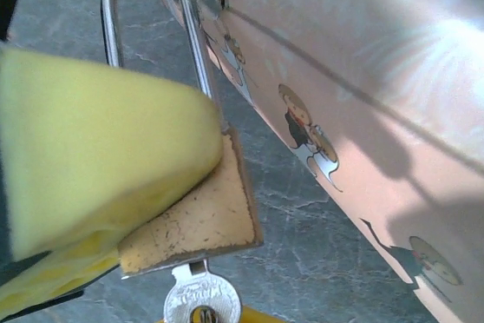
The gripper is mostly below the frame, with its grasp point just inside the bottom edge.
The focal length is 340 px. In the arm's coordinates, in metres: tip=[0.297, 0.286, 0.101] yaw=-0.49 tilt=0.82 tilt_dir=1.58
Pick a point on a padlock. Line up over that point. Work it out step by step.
Padlock: at (196, 217)
Spot straight below the gripper: (305, 300)
Error right in the picture ≈ 0.010 m (measured in the arm's xy plane; from this camera angle, the point appears left of the landing spot)
Error up in the picture ≈ 0.024 m
Picture right, in the arm's axes = (cos(yaw), sin(yaw)) = (cos(-0.49), sin(-0.49)) = (0.882, -0.471)
Picture up, in the arm's axes = (-sin(yaw), cos(yaw)) = (0.471, 0.882)
Move = error right * picture right + error up * picture up = 0.010 * (0.882, -0.471) + 0.024 * (0.471, 0.882) = (0.020, 0.016) m
New position = tip + move = (0.297, 0.286) + (0.020, 0.016) = (0.317, 0.302) m
Distance to move = sqrt(0.020^2 + 0.016^2) = 0.026 m
Lined up already (within 0.02 m)? 0.026 >= 0.02, so no
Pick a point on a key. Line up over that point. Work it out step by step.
Key: at (202, 306)
Spot straight below the gripper: (305, 300)
Error right in the picture ≈ 0.007 m (measured in the arm's xy plane; from this camera angle, the point appears left of the landing spot)
Error up in the picture ≈ 0.006 m
Picture right, in the arm's axes = (cos(yaw), sin(yaw)) = (cos(-0.49), sin(-0.49)) = (0.882, -0.471)
Picture up, in the arm's axes = (-sin(yaw), cos(yaw)) = (0.471, 0.882)
Move = error right * picture right + error up * picture up = 0.007 * (0.882, -0.471) + 0.006 * (0.471, 0.882) = (0.009, 0.002) m
New position = tip + move = (0.297, 0.286) + (0.009, 0.002) = (0.306, 0.288) m
Distance to move = sqrt(0.009^2 + 0.002^2) = 0.009 m
Lined up already (within 0.02 m)? 0.009 < 0.02, so yes
